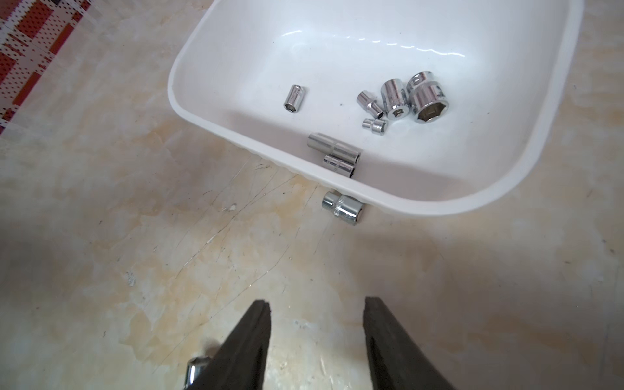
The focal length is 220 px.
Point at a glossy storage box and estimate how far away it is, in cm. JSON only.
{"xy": [338, 41], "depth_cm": 22.4}
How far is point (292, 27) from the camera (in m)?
0.240
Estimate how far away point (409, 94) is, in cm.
17.7
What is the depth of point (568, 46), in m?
0.103
